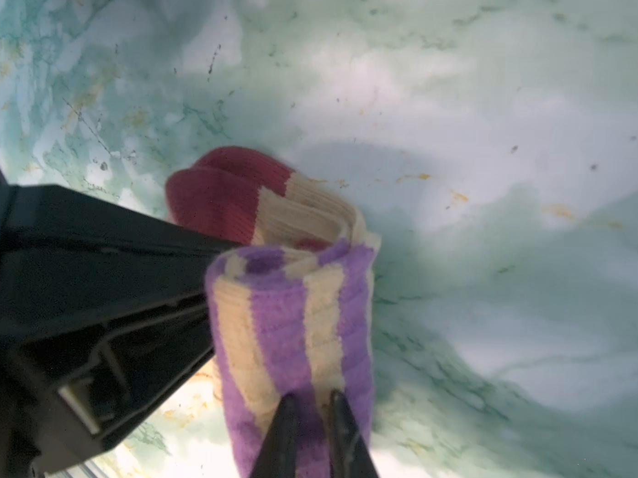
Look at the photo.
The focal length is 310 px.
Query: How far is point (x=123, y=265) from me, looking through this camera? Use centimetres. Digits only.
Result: 7.4
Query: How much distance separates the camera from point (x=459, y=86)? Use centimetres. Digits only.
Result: 8.9
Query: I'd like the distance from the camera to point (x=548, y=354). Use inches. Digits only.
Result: 3.5
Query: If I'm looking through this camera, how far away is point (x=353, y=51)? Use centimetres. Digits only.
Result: 10.2
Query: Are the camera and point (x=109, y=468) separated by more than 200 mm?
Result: Yes.
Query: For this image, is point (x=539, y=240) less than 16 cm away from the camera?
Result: Yes.
